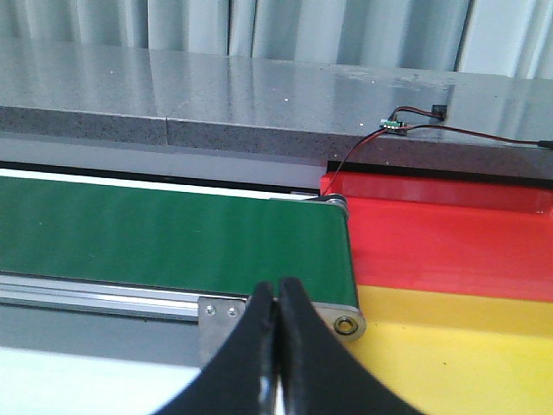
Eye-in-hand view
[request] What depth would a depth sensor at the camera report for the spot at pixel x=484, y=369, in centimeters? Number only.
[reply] 33.2
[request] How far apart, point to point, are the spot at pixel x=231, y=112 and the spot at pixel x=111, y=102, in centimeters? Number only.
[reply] 17.7
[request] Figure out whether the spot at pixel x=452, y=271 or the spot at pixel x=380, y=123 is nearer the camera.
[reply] spot at pixel x=452, y=271
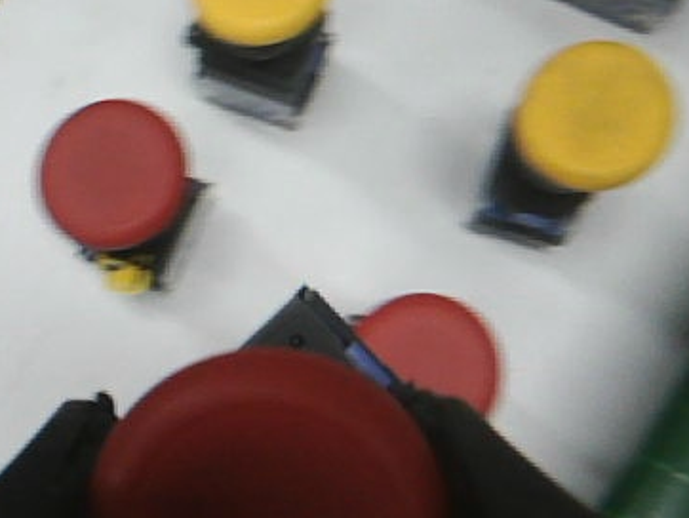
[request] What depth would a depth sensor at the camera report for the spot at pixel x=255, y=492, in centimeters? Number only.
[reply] 9.6
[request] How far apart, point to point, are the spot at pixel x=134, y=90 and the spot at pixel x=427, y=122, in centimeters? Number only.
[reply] 9.8
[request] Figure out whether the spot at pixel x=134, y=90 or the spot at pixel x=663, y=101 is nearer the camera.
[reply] spot at pixel x=663, y=101
